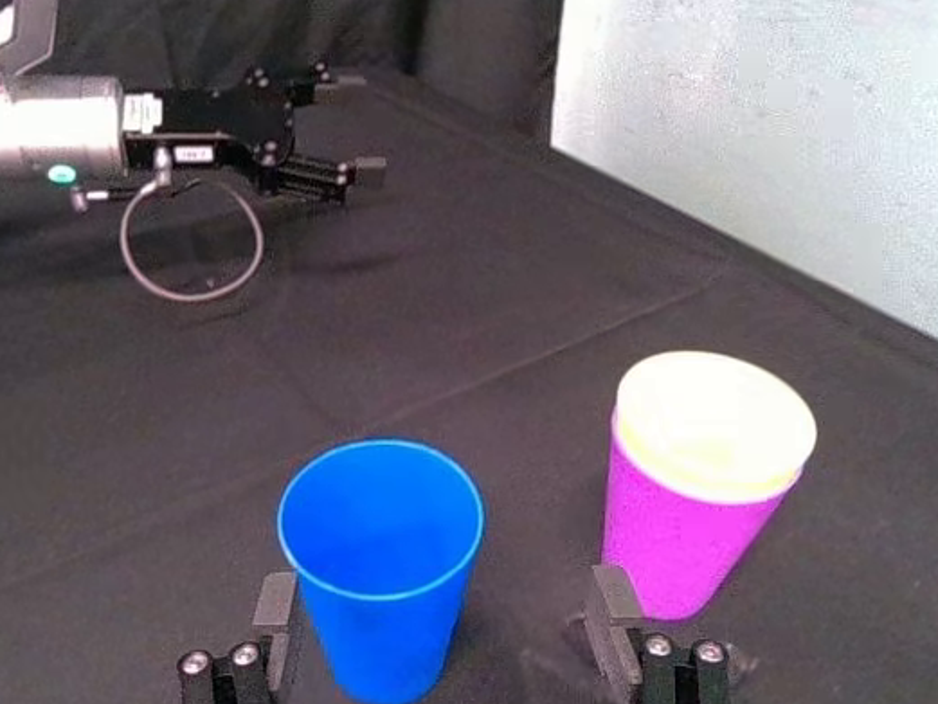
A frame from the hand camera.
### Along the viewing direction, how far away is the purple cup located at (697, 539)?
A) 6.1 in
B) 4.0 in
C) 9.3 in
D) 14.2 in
C

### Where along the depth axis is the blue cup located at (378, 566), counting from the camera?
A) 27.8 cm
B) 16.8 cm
A

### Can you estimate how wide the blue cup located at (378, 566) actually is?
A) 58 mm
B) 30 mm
A

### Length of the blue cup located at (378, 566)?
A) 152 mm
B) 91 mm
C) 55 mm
B

